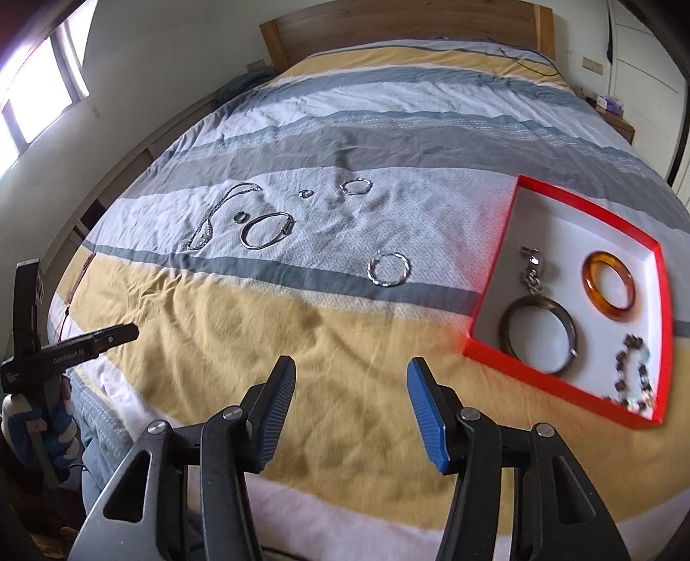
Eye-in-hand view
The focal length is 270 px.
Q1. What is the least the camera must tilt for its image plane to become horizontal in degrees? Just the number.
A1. 38

